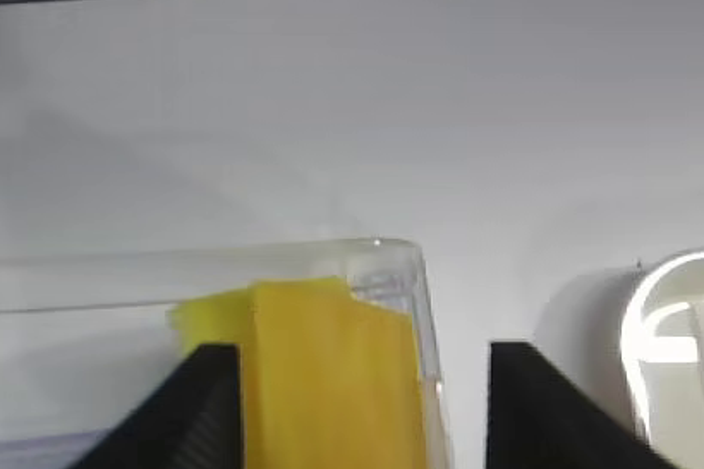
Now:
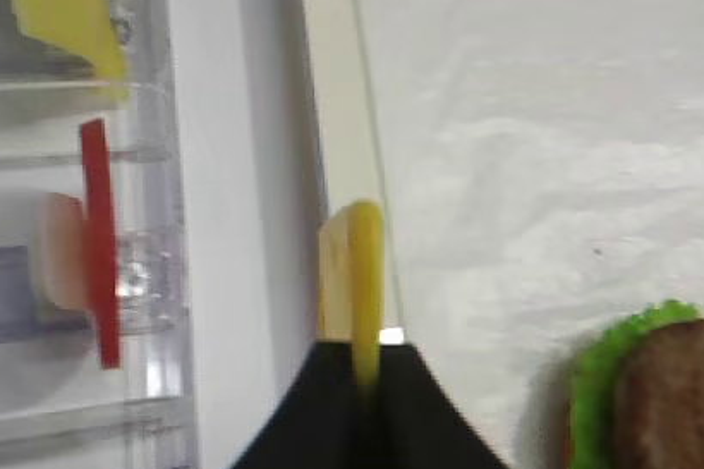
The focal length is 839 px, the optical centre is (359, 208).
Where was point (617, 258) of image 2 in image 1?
out of view
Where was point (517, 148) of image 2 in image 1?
out of view
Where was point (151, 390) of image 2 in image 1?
out of view
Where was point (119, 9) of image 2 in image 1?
hidden
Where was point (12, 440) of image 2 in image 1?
out of view
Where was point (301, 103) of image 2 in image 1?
out of view
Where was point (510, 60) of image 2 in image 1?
out of view
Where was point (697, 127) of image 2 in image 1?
out of view
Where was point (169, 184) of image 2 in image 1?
out of view
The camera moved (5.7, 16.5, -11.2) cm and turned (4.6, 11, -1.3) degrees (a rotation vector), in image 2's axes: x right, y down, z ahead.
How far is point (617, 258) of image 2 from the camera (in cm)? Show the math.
In image 1: out of view, so can't triangulate
Depth by eye ≈ 37.7 cm
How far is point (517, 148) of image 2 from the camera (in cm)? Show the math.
In image 1: out of view, so can't triangulate
Depth by eye ≈ 38.4 cm
